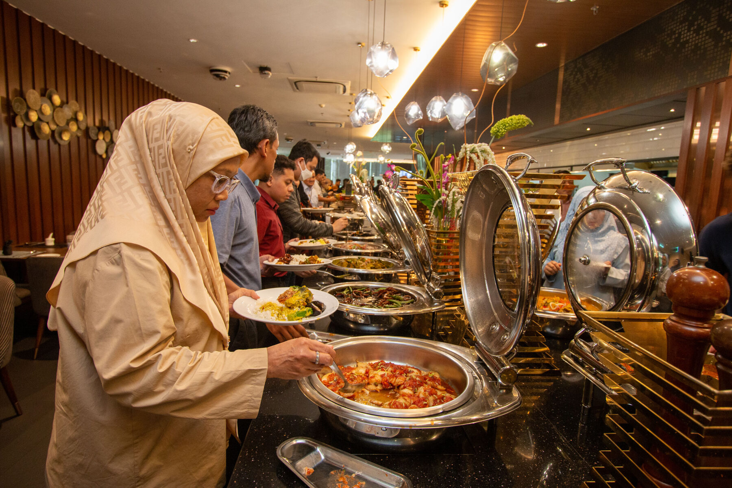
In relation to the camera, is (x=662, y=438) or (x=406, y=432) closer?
(x=662, y=438)

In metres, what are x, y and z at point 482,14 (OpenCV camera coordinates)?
(1.32, -2.59, 4.23)

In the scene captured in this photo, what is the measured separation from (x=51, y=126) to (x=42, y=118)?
213mm

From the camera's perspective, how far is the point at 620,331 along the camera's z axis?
1326 mm

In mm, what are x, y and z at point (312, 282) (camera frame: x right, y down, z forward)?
(-381, 271, 2674)

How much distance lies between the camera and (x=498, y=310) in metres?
1.12

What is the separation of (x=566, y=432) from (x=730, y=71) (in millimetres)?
4364

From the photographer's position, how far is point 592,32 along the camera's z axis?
15.5 feet

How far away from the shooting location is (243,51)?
6172 millimetres

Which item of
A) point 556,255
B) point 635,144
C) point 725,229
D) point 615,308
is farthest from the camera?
point 635,144

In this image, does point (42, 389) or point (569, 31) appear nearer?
point (42, 389)

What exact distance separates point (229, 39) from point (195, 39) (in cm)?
52

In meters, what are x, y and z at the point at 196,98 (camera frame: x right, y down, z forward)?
(-4.34, -3.72, 9.62)

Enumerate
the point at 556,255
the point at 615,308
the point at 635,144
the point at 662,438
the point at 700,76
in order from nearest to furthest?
the point at 662,438 < the point at 615,308 < the point at 556,255 < the point at 700,76 < the point at 635,144

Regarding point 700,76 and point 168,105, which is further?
point 700,76

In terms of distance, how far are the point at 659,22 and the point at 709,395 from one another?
5.43m

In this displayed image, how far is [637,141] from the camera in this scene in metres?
5.66

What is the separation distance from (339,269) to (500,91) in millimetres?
7038

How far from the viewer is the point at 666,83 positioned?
13.8 feet

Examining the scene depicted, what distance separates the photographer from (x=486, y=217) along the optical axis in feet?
3.89

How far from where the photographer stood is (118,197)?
92cm

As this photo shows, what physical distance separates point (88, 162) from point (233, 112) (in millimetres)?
6087

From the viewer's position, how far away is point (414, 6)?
15.0 feet
